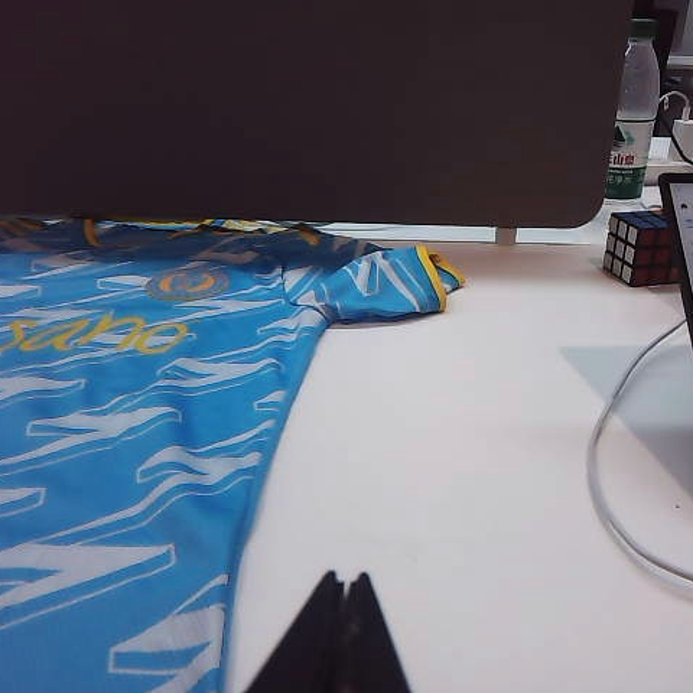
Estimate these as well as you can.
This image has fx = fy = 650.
In the pointing direction, the distance still to close between the jaws and the jersey @ <127, 360> is 13 inches.
To line the gripper up with the jersey @ <127, 360>, it needs to move 8 inches to the left.
